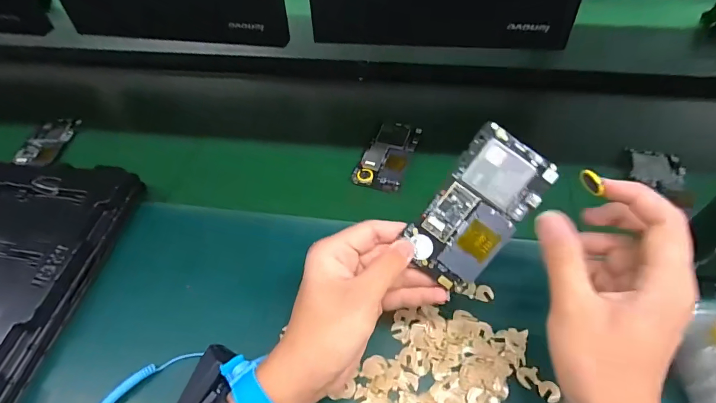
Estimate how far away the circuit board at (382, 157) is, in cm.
52.6
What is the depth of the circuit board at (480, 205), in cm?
30.2
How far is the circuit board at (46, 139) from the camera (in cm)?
57.8
